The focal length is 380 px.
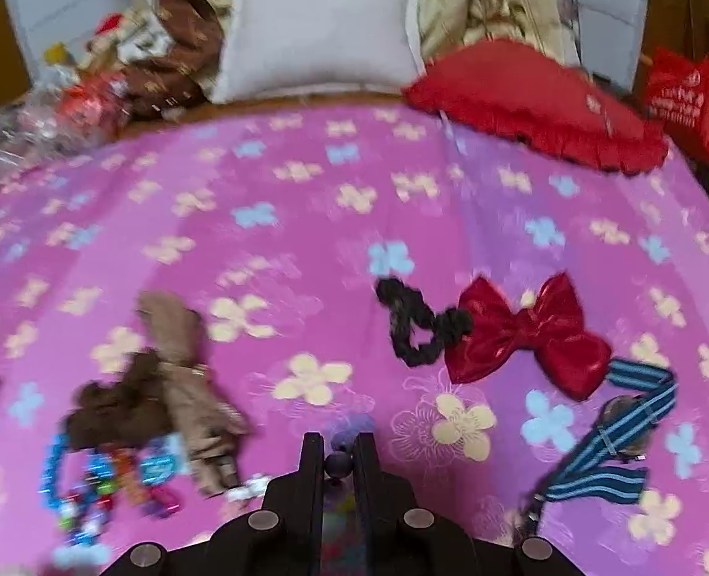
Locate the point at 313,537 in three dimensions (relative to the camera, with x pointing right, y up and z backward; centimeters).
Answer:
(-0.8, -5.2, -6.8)

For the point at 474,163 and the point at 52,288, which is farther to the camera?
the point at 474,163

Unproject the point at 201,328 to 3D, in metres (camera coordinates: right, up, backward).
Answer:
(-0.103, -0.025, -0.242)

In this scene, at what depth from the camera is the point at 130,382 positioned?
184mm

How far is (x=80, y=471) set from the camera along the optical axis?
0.552 ft

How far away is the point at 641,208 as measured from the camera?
34.9 cm

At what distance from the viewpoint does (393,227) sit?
1.004 feet

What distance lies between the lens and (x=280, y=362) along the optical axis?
0.222 m

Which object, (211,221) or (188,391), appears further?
(211,221)

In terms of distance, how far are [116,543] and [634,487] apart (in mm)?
283

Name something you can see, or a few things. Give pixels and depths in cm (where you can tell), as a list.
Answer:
- red bag (698,95)
- striped blue bow (617,442): 16.5 cm
- red cushion (531,95): 43.3 cm
- red bow (531,336): 21.2 cm
- purple beaded bracelet (340,461)
- black scrunchie (416,324): 22.0 cm

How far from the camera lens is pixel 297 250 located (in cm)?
29.2

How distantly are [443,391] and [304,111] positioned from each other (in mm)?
455

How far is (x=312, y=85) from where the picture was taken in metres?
0.648

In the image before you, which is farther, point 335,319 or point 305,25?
point 305,25

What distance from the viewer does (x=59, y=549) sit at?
13.2cm

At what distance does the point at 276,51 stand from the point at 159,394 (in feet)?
2.253

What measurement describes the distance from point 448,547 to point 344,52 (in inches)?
29.35
